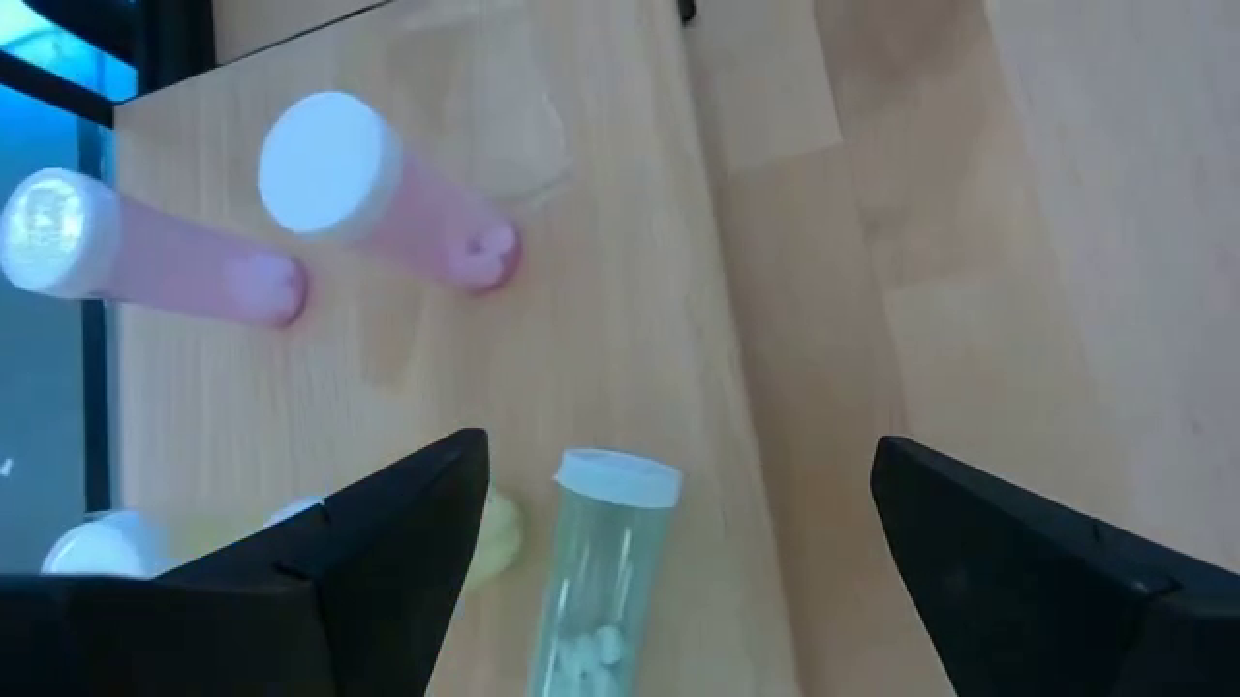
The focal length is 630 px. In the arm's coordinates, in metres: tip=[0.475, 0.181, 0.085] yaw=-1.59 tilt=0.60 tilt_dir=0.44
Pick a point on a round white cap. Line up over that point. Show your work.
Round white cap: pixel (62, 210)
Going straight down, the gripper lands at: (719, 465)
Offset right in the image ≈ -0.125 m
Offset up in the image ≈ 0.053 m
Image right, in the arm's axes = (cos(yaw), sin(yaw)) = (cos(-1.59), sin(-1.59)) = (-0.019, -1.000)
Image up, in the arm's axes = (-sin(yaw), cos(yaw)) = (1.000, -0.019)
Move = offset right × image right + offset up × image up = -0.125 × (-0.019, -1.000) + 0.053 × (1.000, -0.019) = (0.055, 0.124) m
Target = tip + move = (0.475, 0.181) + (0.055, 0.124) = (0.530, 0.305) m
Distance to move = √(0.055² + 0.124²) = 0.136 m
Lined up already (within 0.02 m)? 0.136 ≥ 0.02, so no
